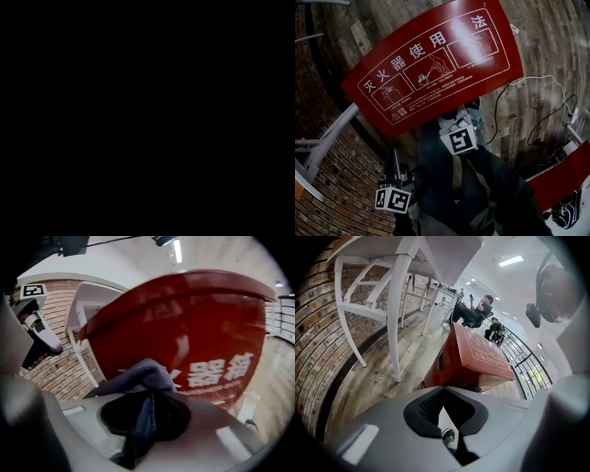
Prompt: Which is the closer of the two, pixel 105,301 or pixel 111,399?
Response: Of pixel 105,301 and pixel 111,399, the lower depth value goes to pixel 111,399.

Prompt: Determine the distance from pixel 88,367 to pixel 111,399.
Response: The Euclidean distance from pixel 88,367 to pixel 111,399 measures 0.828 meters.

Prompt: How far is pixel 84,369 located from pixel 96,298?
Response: distance from pixel 84,369 to pixel 96,298 is roughly 0.585 meters

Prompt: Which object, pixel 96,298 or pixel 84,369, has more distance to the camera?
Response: Ranking pixel 96,298 and pixel 84,369 by depth, the farther comes out as pixel 84,369.

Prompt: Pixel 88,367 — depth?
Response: The range from the camera to pixel 88,367 is 0.617 meters.

